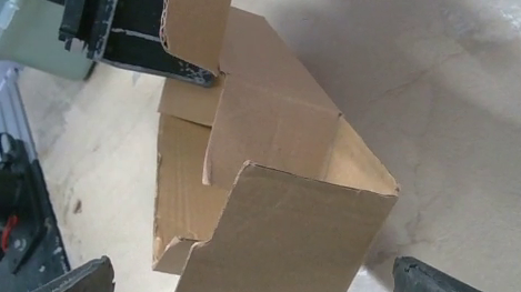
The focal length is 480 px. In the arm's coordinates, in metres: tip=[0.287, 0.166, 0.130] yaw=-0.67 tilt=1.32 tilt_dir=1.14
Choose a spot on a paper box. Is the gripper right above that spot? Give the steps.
Paper box: at (279, 190)
Going straight down, the gripper lands at: (254, 251)
Gap right in the picture ≈ 0.017 m
Gap up in the picture ≈ 0.014 m
Picture right, in the arm's axes = (cos(yaw), sin(yaw)) = (cos(-0.67), sin(-0.67)) = (0.784, -0.621)
Picture up, in the arm's axes = (-sin(yaw), cos(yaw)) = (0.621, 0.784)
Move = gap right × picture right + gap up × picture up = 0.017 × (0.784, -0.621) + 0.014 × (0.621, 0.784) = (0.022, 0.000) m
Target = tip + move = (0.287, 0.166) + (0.022, 0.000) = (0.309, 0.166) m
Length of the move = √(0.022² + 0.000²) = 0.022 m
Lined up (within 0.02 m)? 0.022 ≥ 0.02, so no
